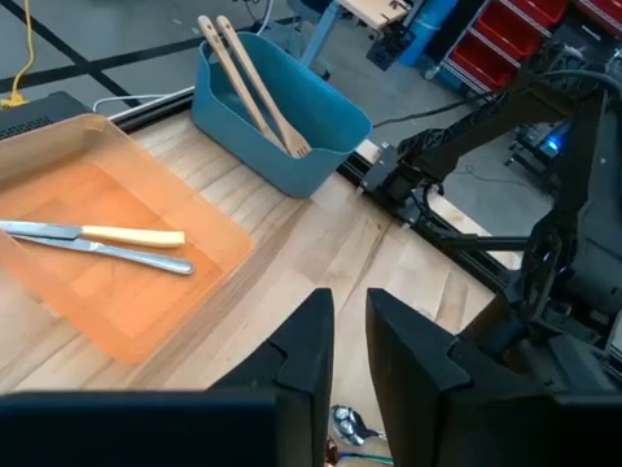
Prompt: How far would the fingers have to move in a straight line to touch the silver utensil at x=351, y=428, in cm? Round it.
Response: 40

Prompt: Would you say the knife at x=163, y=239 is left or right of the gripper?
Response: left

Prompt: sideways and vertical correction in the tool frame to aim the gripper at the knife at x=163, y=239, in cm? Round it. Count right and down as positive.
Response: (-19, 11)

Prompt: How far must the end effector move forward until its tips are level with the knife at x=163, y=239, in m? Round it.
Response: 0.36

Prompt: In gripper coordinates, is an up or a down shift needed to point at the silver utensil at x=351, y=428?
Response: down

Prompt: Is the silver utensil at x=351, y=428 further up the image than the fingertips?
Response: no

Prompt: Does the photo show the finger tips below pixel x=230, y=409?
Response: no

